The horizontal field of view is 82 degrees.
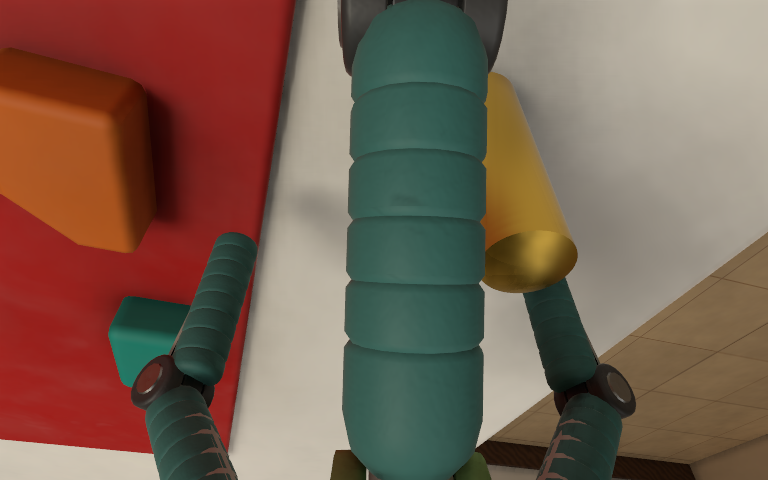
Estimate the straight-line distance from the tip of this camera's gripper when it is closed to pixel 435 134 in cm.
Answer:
9.1

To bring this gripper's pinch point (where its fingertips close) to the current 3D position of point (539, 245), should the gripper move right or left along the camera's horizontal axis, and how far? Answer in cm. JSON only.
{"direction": "right", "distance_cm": 3.1}

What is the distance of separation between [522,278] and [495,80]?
7.0 centimetres

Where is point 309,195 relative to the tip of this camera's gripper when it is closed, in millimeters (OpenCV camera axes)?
(-32, 0, 49)

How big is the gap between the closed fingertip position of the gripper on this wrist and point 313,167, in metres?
0.049

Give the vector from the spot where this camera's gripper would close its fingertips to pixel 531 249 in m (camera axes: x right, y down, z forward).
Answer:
(0.030, 0.020, -0.035)

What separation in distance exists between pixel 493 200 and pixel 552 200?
0.013 metres

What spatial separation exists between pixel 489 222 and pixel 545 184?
0.018 m

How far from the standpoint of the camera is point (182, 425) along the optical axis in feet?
0.329

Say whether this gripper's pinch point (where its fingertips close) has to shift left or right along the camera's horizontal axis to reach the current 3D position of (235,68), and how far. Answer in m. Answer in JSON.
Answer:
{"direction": "left", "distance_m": 0.046}

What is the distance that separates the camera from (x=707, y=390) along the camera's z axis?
1.950 m

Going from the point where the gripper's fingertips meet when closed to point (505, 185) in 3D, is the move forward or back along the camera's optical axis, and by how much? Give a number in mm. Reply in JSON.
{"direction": "back", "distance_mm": 26}

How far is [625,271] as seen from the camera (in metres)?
0.213

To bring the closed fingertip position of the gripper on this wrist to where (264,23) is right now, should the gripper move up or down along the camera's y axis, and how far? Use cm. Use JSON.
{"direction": "up", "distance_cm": 4.2}

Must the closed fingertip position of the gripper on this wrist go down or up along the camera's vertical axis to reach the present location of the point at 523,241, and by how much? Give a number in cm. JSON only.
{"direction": "down", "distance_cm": 1.8}

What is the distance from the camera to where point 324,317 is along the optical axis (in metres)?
0.244

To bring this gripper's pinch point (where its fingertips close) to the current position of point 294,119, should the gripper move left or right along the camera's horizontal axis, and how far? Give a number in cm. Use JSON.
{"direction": "left", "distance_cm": 3.3}

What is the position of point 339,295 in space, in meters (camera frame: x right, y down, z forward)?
(-0.023, 0.029, 0.229)

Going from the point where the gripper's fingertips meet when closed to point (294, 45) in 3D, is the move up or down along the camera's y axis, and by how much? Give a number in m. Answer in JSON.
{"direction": "up", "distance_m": 0.041}

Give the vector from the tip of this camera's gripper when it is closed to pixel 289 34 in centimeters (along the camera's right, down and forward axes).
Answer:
(-2.9, -4.1, -0.3)
